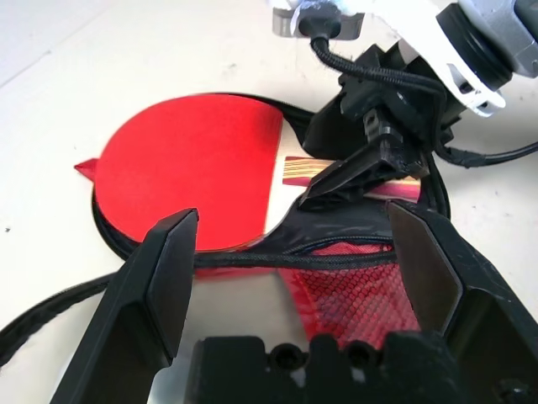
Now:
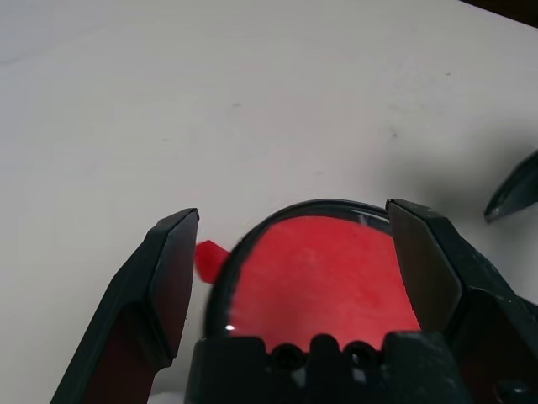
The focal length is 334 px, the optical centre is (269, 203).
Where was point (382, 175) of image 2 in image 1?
hidden
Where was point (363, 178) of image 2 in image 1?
hidden
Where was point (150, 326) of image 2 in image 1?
on the gripper
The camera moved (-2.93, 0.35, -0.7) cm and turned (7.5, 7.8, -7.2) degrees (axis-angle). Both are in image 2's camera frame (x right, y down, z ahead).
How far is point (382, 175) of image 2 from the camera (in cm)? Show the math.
In image 1: hidden, so can't triangulate
Depth ≈ 32.6 cm
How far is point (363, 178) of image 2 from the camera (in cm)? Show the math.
In image 1: hidden, so can't triangulate
Depth ≈ 32.0 cm
